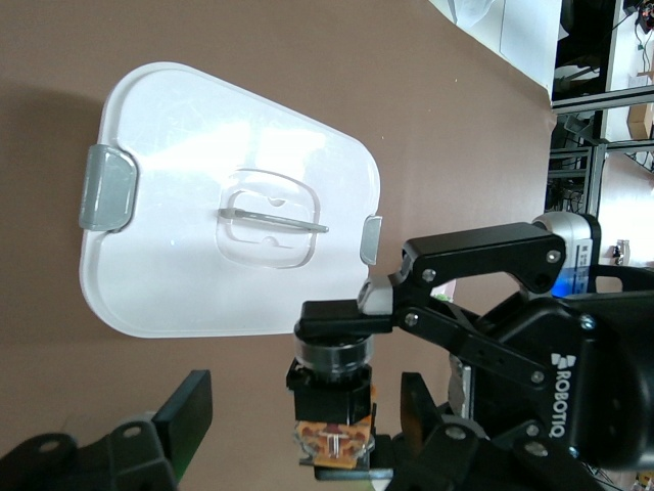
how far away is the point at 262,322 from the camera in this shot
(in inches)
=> Approx. 16.5 in
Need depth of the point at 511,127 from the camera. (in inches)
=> Approx. 42.5 in
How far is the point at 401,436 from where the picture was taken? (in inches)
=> Approx. 8.6 in
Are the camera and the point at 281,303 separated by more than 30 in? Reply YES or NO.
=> NO
